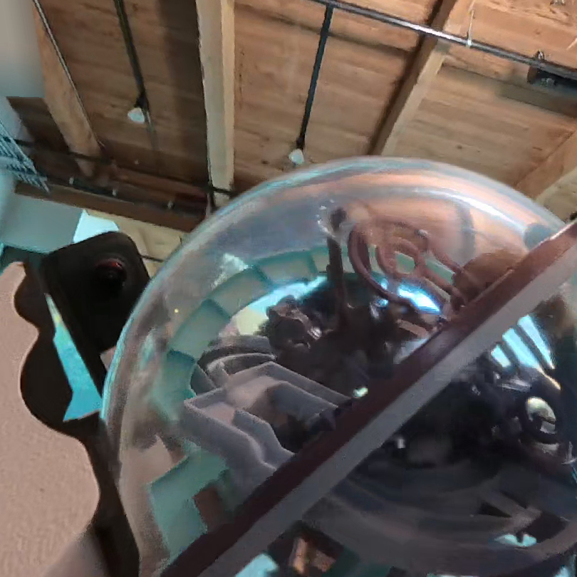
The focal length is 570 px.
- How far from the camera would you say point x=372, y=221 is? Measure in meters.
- Maybe 0.149 m.
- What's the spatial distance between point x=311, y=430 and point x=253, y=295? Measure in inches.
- roughly 1.5 in
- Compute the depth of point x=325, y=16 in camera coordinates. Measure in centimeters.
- It's 333.5 cm away.
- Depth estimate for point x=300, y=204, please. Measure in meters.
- It's roughly 0.158 m from the lens.
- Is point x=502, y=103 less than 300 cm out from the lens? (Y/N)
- N
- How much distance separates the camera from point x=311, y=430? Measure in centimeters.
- It's 13.0 cm away.
